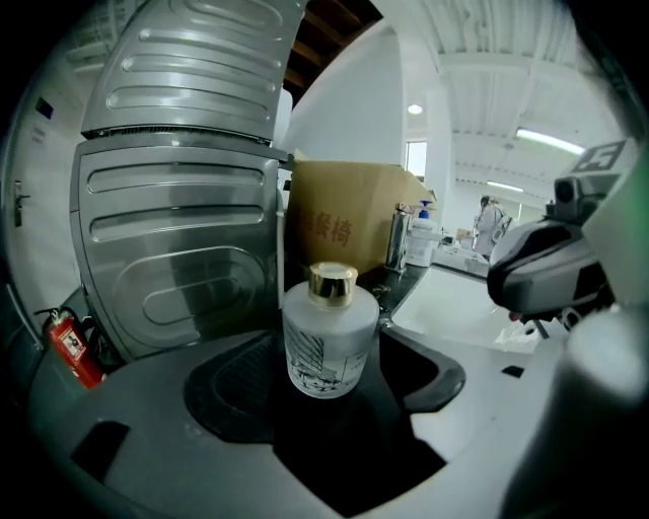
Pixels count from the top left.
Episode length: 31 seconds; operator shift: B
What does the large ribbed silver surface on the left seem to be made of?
Shiny metal

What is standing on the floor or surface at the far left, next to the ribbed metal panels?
A red fire extinguisher is next to the ribbed metal panels.

Which of the cardboard box near (350, 223) and the spot at pixel (247, 276) is at the front, depth-wise?
spot at pixel (247, 276)

how far is it the spot at pixel (350, 118) to the cardboard box near (350, 223)
(in inches)
41.9

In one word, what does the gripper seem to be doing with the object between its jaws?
Grasping

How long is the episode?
31 seconds

